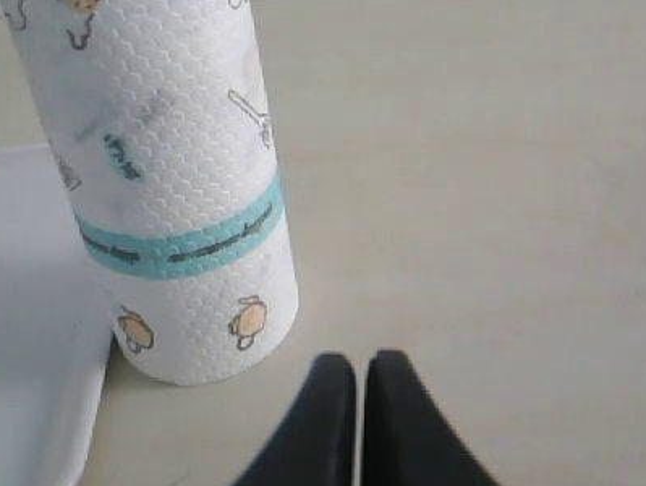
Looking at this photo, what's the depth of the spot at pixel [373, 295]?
I'd estimate 14.7 inches.
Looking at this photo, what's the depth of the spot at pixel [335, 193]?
I'd estimate 17.3 inches.
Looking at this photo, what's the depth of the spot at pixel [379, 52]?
I'd estimate 22.0 inches.
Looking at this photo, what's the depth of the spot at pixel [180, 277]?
I'd estimate 12.1 inches.
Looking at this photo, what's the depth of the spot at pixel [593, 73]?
I'd estimate 19.7 inches.
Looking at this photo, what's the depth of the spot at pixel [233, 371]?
I'd estimate 13.7 inches.
